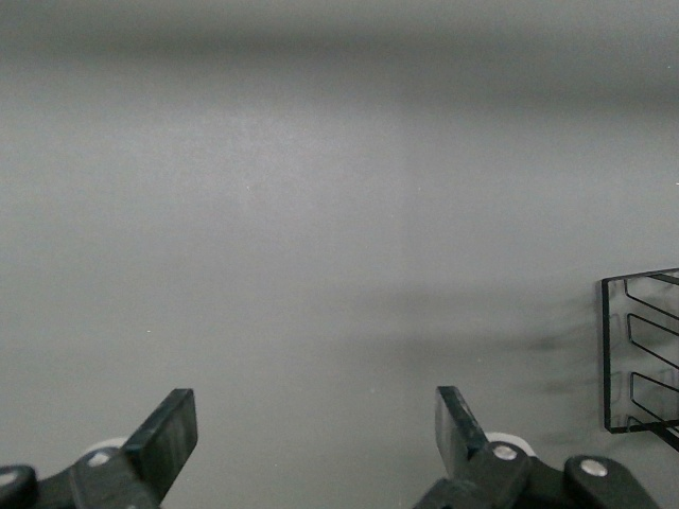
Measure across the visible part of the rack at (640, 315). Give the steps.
True span ≈ 22.9 cm
Opposite edges: (640, 274), (640, 431)
Apparent span = 431 - 274 = 157 px
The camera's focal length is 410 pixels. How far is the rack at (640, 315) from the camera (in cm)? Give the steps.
Depth = focal length × true span / apparent span = 410 × 22.9 / 157 = 59.8 cm
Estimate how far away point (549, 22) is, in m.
0.53
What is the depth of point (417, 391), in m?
0.59
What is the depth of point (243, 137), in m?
0.55
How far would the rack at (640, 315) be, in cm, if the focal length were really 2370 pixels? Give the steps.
Depth = focal length × true span / apparent span = 2370 × 22.9 / 157 = 345.7 cm
